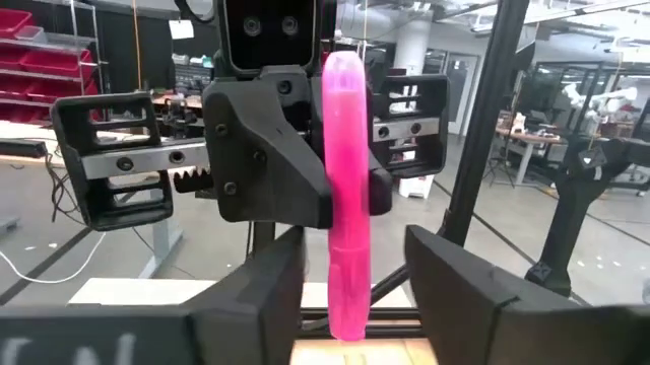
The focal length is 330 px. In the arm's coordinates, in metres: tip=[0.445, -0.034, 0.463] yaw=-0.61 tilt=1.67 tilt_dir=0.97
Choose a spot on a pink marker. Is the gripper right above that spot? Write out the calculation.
Pink marker: pixel (343, 74)
Going straight down, the gripper lands at: (358, 242)
Gap right in the image ≈ -0.013 m
Gap up in the image ≈ -0.010 m, ignoring height (the point only appears above the landing spot because of the viewpoint)
Image right, in the arm's axes = (cos(yaw), sin(yaw)) = (cos(-0.61), sin(-0.61)) = (0.820, -0.573)
Image up, in the arm's axes = (-sin(yaw), cos(yaw)) = (0.573, 0.820)
Move = gap right · image right + gap up · image up = -0.013 · (0.820, -0.573) + (-0.010) · (0.573, 0.820) = (-0.016, -0.001) m
New position = tip + move = (0.445, -0.034) + (-0.016, -0.001) = (0.429, -0.035) m
Length of the move = √((-0.016)² + (-0.001)²) = 0.016 m
Lined up (within 0.02 m)? 0.016 < 0.02, so yes
